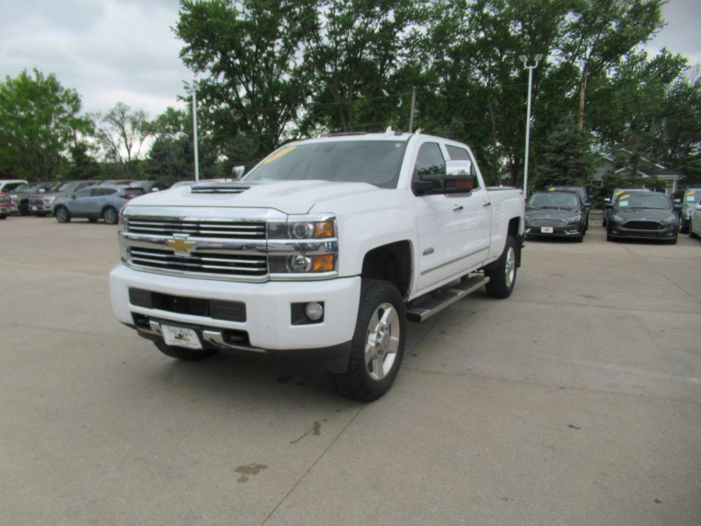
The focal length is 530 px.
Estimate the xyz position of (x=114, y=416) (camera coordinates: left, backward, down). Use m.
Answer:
(1.62, -3.65, 1.05)

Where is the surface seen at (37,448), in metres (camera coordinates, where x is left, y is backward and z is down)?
(1.88, -3.19, 1.12)

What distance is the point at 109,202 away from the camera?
69.8 feet

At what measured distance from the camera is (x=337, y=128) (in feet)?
138

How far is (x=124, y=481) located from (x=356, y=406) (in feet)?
5.15

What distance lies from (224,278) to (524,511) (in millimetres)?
2161

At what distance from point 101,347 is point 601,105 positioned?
39.6m

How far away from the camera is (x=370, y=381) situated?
3.69 m

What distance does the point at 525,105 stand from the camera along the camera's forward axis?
124 ft

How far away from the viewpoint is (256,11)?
126 feet

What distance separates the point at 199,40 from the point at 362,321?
41386mm

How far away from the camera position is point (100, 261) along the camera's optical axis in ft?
34.9

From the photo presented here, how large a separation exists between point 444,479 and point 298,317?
123cm

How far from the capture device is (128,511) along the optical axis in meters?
2.59

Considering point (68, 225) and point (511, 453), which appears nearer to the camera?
point (511, 453)

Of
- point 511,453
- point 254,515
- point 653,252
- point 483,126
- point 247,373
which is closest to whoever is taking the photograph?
point 254,515

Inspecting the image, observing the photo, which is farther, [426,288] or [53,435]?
[426,288]

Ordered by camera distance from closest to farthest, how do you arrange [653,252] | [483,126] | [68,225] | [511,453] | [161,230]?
[511,453] < [161,230] < [653,252] < [68,225] < [483,126]

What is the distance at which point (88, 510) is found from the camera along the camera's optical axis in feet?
8.50

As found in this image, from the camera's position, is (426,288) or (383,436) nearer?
(383,436)

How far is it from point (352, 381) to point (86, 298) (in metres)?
5.12

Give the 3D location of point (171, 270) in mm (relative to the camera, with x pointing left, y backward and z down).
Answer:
(1240, -3678, 52)

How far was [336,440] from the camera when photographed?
10.8ft
